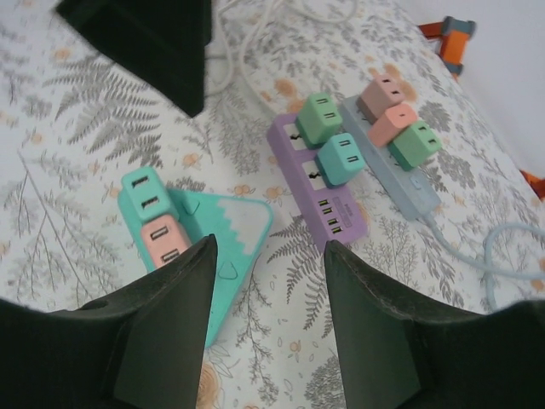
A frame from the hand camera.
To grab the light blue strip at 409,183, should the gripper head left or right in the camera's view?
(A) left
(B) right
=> B
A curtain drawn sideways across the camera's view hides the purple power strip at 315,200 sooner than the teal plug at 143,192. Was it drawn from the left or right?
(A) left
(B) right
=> B
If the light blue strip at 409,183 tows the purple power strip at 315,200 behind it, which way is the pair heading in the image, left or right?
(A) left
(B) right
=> B
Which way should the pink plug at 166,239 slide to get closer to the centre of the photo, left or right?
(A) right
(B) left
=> A
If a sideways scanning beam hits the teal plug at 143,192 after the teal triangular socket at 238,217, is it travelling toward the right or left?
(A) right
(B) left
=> B
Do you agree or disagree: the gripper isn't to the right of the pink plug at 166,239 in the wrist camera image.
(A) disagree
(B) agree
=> A
